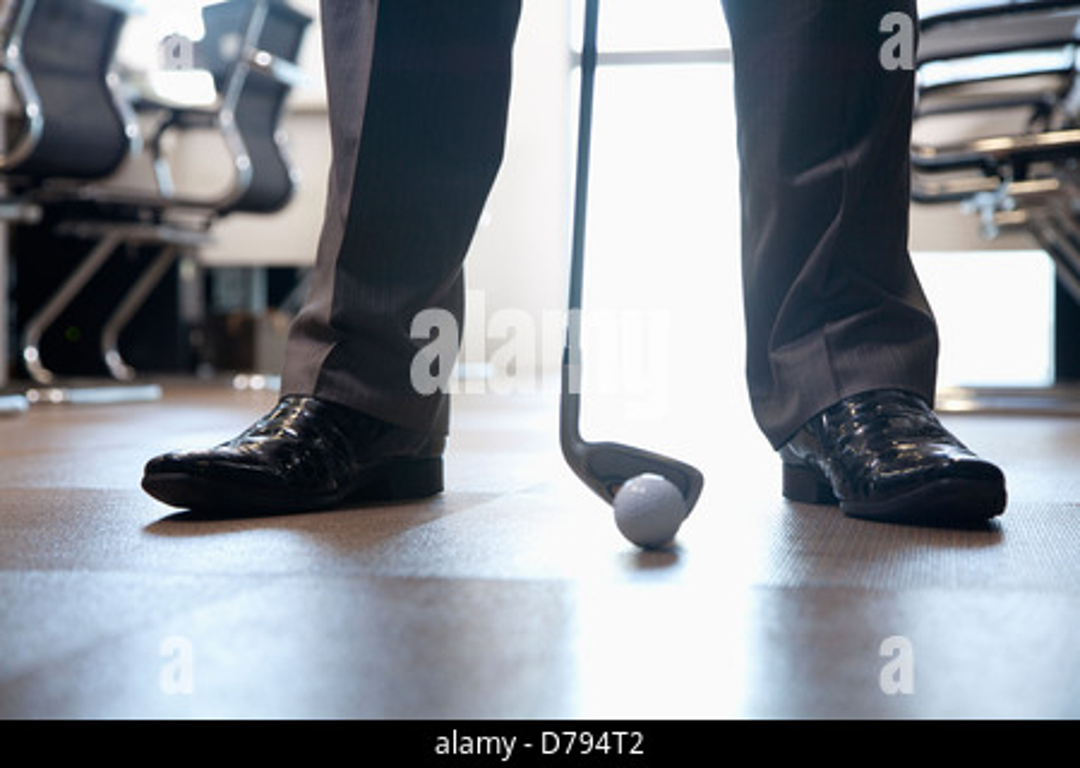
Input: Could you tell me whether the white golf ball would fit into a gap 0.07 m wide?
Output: Yes.
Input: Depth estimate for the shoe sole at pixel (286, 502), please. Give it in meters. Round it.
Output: 1.3 m.
